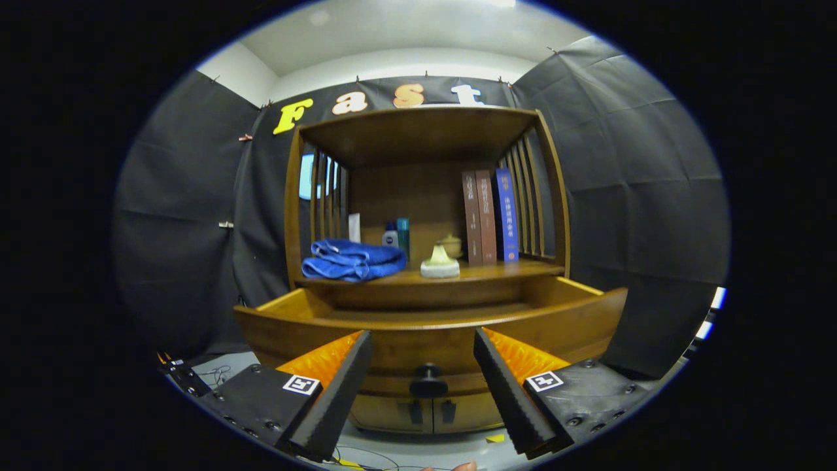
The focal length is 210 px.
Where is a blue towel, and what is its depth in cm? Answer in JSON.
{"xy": [356, 262], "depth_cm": 38.0}
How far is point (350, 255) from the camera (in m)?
0.41
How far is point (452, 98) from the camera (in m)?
1.05
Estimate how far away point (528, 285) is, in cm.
42.4
